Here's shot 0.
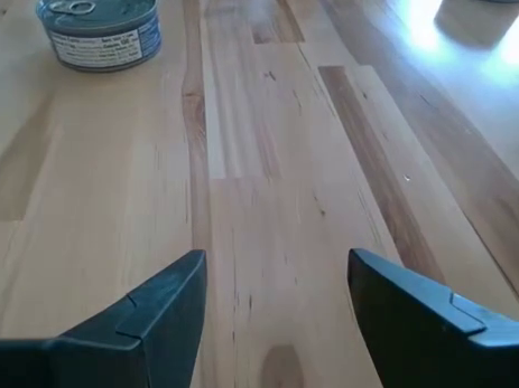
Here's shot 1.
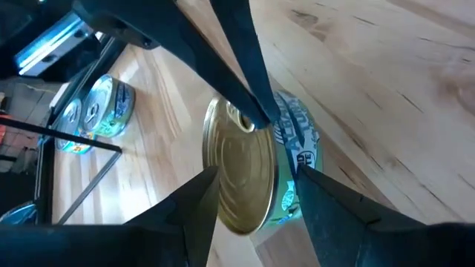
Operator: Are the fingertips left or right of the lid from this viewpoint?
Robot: right
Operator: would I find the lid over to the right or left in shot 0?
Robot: left
